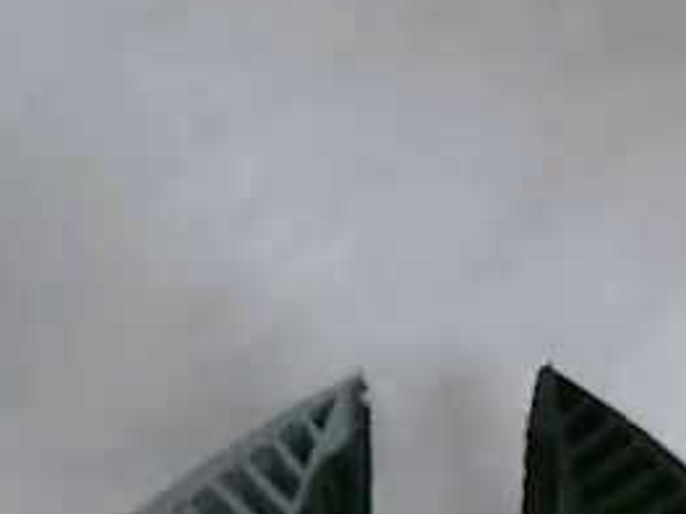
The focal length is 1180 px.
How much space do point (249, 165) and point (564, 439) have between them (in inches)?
2.93

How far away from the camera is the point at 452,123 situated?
16.5 cm

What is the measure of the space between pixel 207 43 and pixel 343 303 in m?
0.045

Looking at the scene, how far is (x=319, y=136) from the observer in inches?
6.77

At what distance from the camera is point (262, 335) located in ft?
0.571

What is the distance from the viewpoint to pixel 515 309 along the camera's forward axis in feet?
0.526

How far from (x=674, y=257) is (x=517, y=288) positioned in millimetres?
22

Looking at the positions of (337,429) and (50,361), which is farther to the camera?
(50,361)

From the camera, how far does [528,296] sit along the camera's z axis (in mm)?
160

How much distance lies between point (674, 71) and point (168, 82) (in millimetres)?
76

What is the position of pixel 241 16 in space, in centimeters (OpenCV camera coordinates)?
(-1.5, -3.6, 17.7)

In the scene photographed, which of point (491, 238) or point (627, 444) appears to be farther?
point (491, 238)

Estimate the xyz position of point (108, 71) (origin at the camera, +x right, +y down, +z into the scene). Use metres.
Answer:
(-0.036, -0.029, 0.186)

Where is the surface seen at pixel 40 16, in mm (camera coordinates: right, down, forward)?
(-48, -38, 191)

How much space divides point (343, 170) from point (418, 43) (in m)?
0.021

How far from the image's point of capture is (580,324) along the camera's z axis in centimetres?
15.7

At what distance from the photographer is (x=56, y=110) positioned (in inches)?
7.44

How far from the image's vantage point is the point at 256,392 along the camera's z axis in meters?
0.174

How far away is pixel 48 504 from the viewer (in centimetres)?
18.6
